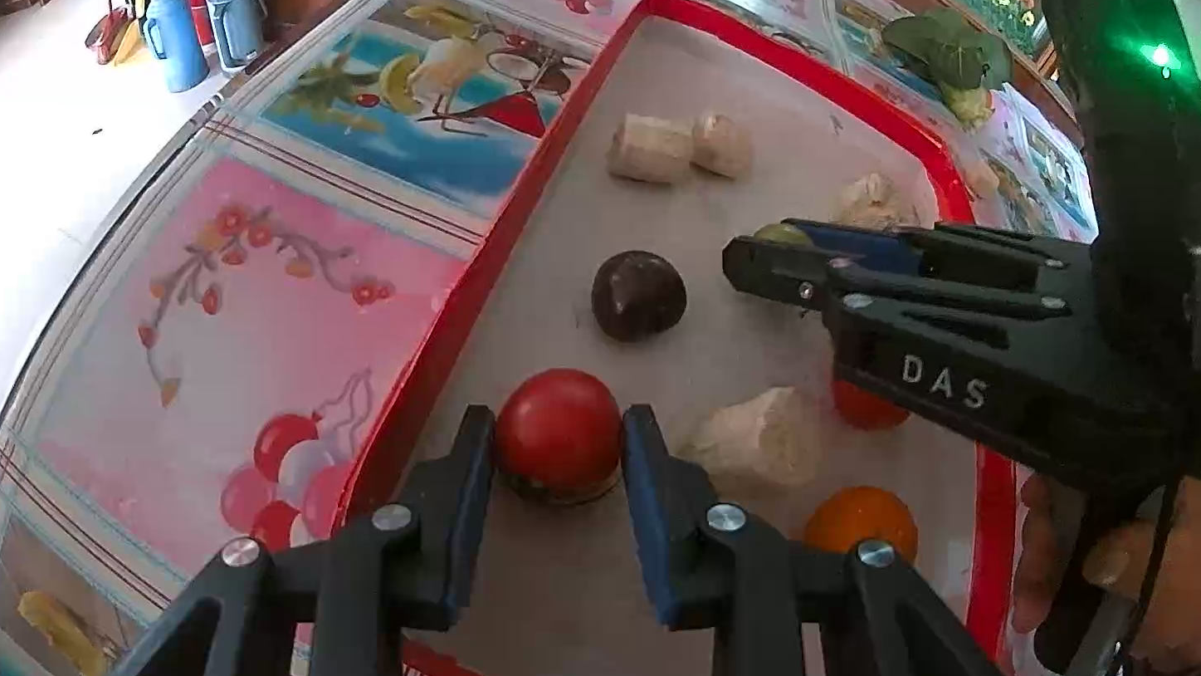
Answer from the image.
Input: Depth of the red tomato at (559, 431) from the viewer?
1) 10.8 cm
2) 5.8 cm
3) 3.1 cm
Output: 1
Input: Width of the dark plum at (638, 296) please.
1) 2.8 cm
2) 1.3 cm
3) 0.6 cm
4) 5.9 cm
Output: 1
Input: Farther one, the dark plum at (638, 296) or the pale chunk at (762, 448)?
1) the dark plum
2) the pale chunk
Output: 1
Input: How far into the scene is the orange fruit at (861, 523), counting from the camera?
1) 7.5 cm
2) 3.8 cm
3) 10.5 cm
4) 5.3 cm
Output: 3
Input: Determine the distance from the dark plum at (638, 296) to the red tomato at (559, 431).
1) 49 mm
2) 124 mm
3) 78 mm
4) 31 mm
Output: 1
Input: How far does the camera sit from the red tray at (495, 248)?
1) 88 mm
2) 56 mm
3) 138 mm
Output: 3
